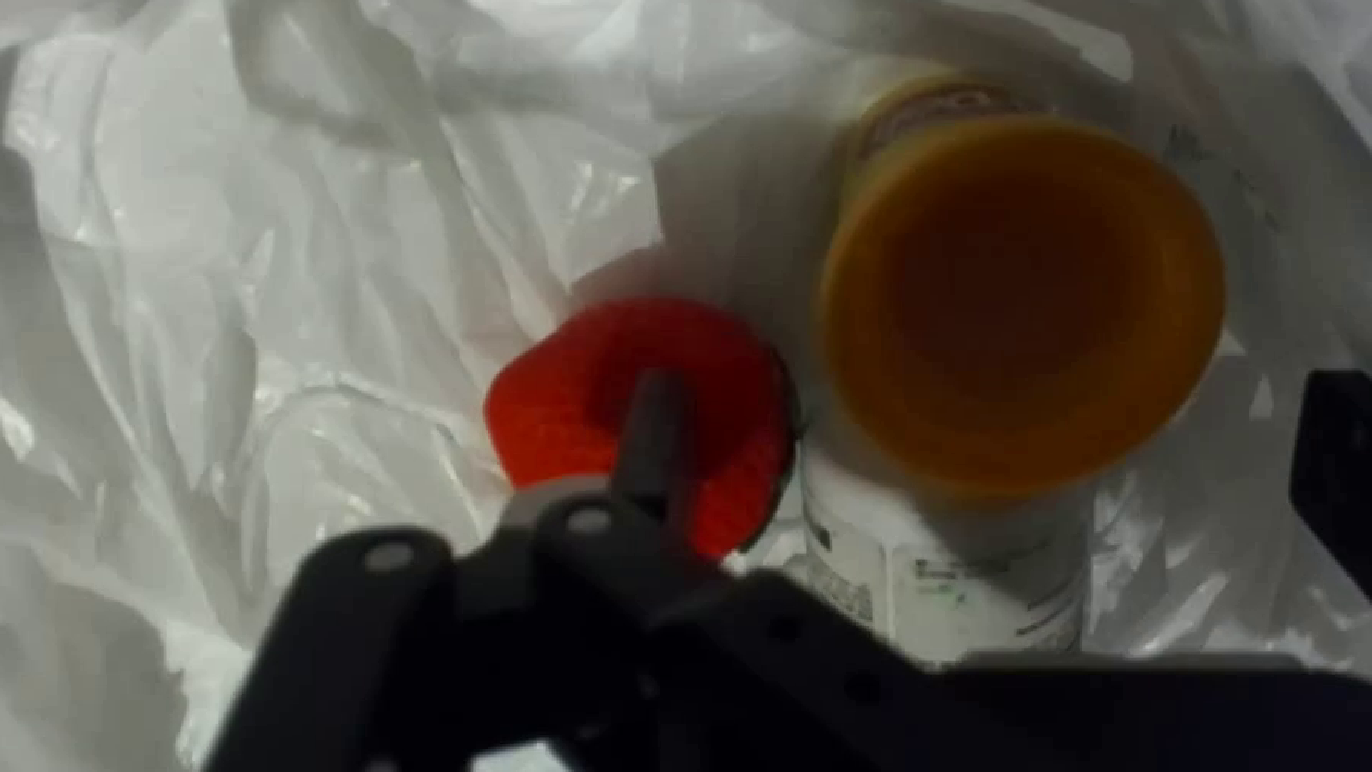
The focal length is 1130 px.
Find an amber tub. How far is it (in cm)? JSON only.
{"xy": [1021, 307], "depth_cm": 14.1}
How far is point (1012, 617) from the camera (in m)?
0.172
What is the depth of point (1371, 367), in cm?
15.1
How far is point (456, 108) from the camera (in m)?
0.179
